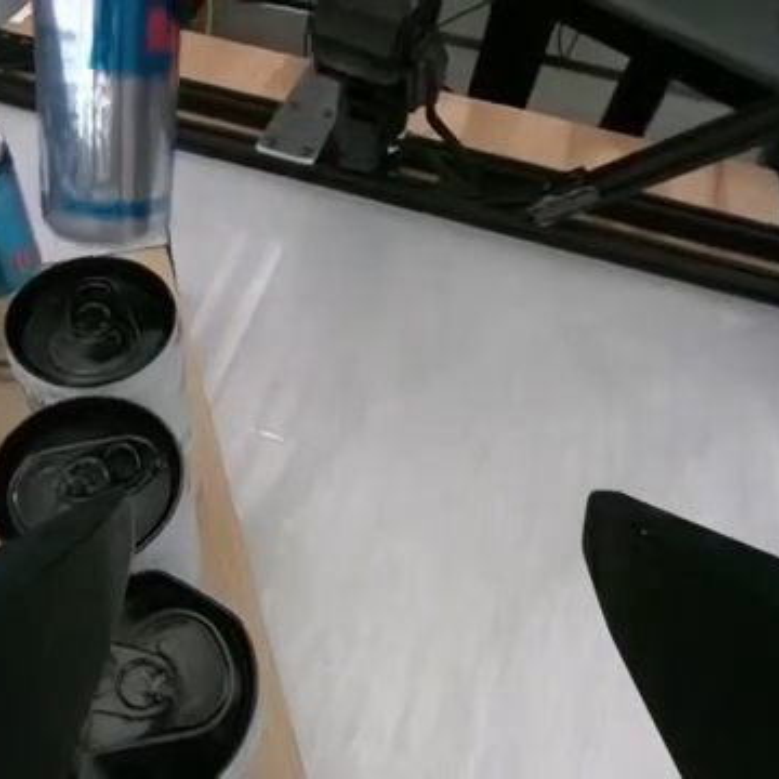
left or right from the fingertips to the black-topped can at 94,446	left
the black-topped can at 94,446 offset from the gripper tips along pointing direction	8.4 cm
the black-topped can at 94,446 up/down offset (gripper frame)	down: 2.5 cm
